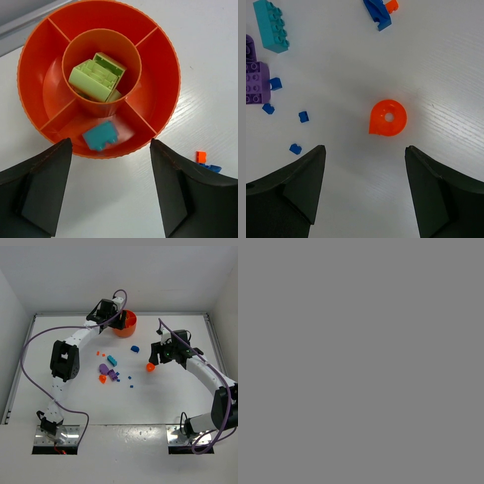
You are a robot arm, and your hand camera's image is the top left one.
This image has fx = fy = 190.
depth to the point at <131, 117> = 20.6cm.
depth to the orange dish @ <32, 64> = 18.8cm.
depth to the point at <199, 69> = 28.8cm.
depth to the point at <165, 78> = 21.2cm.
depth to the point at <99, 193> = 25.6cm.
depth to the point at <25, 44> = 17.2cm.
